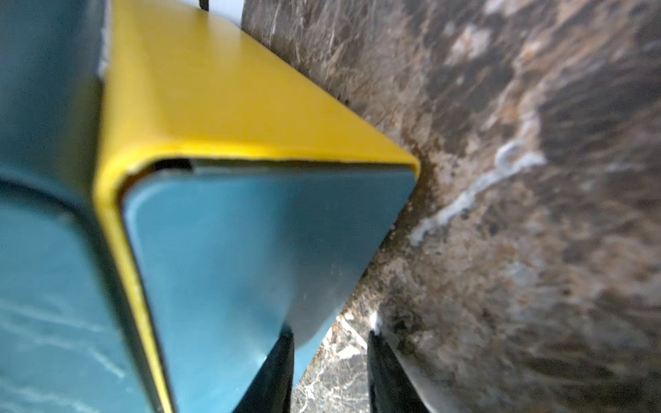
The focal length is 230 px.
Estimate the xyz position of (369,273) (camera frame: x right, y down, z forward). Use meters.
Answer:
(0.019, 0.025, 0.101)

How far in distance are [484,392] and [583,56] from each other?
8.2cm

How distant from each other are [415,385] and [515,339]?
44 mm

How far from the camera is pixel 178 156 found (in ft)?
0.117

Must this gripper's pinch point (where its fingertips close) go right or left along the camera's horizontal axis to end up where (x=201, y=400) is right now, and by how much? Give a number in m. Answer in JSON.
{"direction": "left", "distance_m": 0.044}

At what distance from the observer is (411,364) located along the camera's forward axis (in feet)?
0.292

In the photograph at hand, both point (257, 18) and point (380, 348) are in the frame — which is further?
point (257, 18)

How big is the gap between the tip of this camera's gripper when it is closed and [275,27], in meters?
0.166

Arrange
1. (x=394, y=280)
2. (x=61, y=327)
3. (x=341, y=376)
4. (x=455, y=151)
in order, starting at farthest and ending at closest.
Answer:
(x=341, y=376) > (x=394, y=280) > (x=455, y=151) > (x=61, y=327)

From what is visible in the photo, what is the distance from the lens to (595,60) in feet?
0.150

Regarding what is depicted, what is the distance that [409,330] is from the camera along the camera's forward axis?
0.289ft

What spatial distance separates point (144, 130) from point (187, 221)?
0.047ft

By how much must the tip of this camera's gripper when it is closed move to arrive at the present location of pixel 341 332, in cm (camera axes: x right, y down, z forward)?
(0.7, 0.9, 2.8)

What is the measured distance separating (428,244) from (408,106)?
44mm

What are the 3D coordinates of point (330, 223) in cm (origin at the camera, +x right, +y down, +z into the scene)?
(0.1, 0.3, 6.1)

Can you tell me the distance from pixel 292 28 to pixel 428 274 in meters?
0.135

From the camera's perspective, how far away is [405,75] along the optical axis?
0.078 metres

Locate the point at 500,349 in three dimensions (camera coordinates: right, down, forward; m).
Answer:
(0.048, 0.035, 0.064)

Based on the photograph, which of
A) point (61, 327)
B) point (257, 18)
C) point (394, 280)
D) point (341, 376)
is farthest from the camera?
point (257, 18)

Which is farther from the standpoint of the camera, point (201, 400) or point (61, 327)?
point (201, 400)

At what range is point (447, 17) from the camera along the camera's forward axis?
6.5 centimetres

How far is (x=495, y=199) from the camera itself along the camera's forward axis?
2.41 inches

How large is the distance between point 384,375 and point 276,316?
0.037 meters

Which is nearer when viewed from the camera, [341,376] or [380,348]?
[380,348]

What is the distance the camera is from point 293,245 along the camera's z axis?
0.058 m

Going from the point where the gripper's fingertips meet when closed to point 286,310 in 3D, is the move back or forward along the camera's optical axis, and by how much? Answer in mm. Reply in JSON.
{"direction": "back", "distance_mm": 19}

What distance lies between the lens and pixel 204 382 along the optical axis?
0.240 ft
